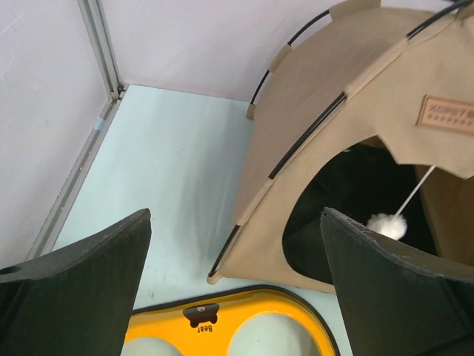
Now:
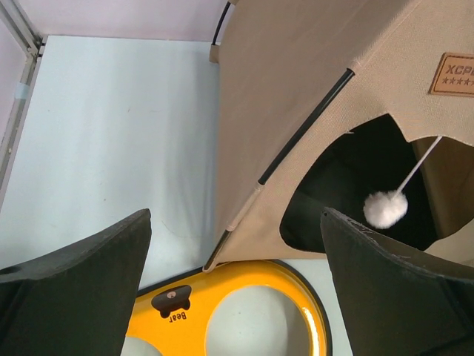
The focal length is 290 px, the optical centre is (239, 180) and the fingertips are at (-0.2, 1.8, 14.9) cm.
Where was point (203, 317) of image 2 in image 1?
[227, 332]
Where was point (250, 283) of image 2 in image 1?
[271, 310]
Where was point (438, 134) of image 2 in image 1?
[431, 163]
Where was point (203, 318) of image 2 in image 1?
[227, 334]
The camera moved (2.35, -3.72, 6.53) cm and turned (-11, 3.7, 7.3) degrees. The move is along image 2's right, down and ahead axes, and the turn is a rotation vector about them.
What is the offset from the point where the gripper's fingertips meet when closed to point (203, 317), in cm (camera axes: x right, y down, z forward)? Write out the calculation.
Match in image 1: (227, 332)
Lens distortion: small
Without the rotation = (227, 332) rotated by (11, -3.7, -7.3) degrees = (224, 269)
Shift in y = 269 - 317 = -48 px
Pixels from centre = 269 - 180 = 89 px
Depth = (focal length * move down - pixels from centre * move ahead) / shift = (290 * (-3.72) - 89 * 6.53) / (-48) = (-1078.8 - 581.17) / (-48) = -1659.97 / (-48) = 34.6 cm
Right of the camera = (x - centre x) * depth / focal length = (203 - 239) * 34.6 / 290 = -4.3 cm
Down from the camera = (y - centre y) * depth / focal length = (317 - 180) * 34.6 / 290 = 16.3 cm
Offset = (right, down, depth) - fingertips = (-4.3, 16.3, 34.6) - (-0.2, 1.8, 14.9) = (-4.1, 14.5, 19.7) cm
Would closing now pinch that exact spot? no
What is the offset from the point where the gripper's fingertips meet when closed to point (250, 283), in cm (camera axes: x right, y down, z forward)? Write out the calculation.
Match in image 1: (271, 310)
Lens distortion: small
Without the rotation = (271, 310) rotated by (11, -3.7, -7.3) degrees = (262, 244)
Shift in y = 244 - 283 = -39 px
Pixels from centre = 244 - 180 = 64 px
Depth = (focal length * move down - pixels from centre * move ahead) / shift = (290 * (-3.72) - 64 * 6.53) / (-39) = (-1078.8 - 417.92) / (-39) = -1496.72 / (-39) = 38.4 cm
Right of the camera = (x - centre x) * depth / focal length = (250 - 239) * 38.4 / 290 = 1.5 cm
Down from the camera = (y - centre y) * depth / focal length = (283 - 180) * 38.4 / 290 = 13.6 cm
Offset = (right, down, depth) - fingertips = (1.5, 13.6, 38.4) - (-0.2, 1.8, 14.9) = (1.7, 11.8, 23.5) cm
Would closing now pinch that exact spot? no
